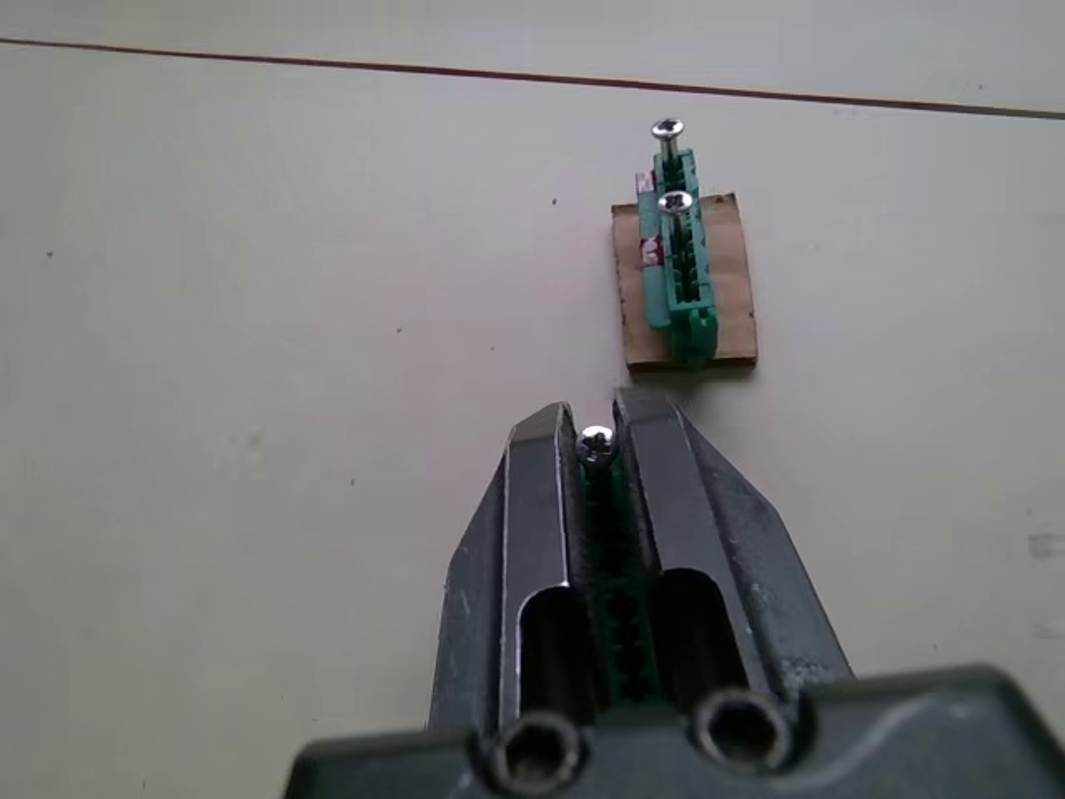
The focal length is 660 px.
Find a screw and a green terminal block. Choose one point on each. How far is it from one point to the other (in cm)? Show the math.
Screw: at (596, 448), depth ≈ 9.7 cm
Green terminal block: at (674, 257), depth ≈ 12.3 cm
Gap across the image ≈ 3.8 cm
Depth gap = 12.3 - 9.7 = 2.6 cm
Total distance = √(gap across the image² + depth gap²) = √(3.8² + 2.6²) = 4.6 cm
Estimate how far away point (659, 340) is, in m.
0.13
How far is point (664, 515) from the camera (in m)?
0.07
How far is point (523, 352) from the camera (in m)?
0.14
